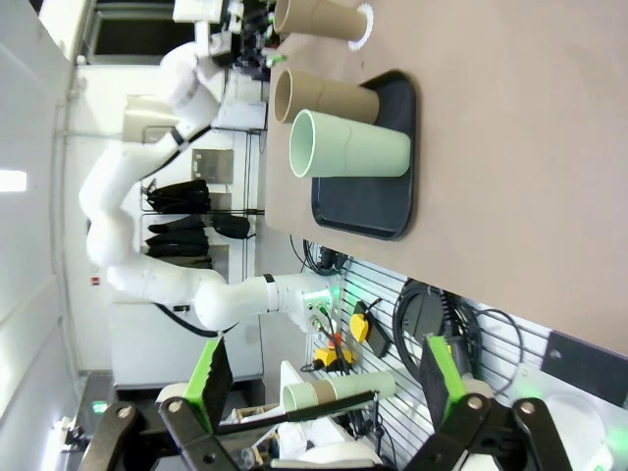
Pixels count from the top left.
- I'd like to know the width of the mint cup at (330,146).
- 0.074 metres
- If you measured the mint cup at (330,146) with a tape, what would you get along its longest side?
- 0.170 metres
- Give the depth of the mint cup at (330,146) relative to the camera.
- 0.419 metres
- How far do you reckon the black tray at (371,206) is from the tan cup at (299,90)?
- 0.224 metres
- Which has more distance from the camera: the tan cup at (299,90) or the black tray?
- The black tray
